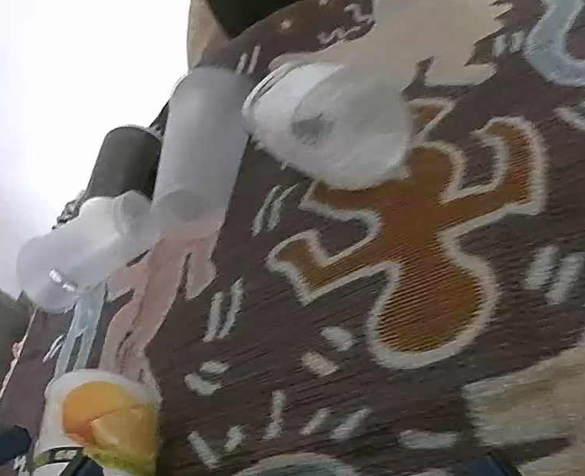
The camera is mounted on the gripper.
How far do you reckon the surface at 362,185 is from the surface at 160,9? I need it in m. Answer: 1.742 m.
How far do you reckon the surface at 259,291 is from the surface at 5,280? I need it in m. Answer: 3.123 m.
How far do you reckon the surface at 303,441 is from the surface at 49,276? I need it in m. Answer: 0.357 m.
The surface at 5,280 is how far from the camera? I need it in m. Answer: 2.772 m.
